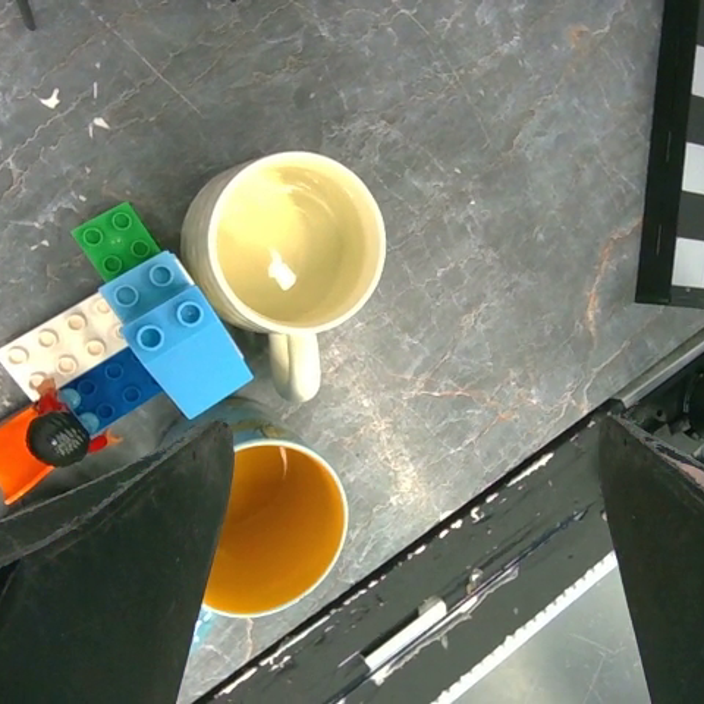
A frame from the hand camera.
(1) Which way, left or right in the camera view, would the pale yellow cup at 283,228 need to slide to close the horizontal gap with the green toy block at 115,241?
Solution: left
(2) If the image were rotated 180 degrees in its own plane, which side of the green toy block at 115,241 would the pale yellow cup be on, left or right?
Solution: left
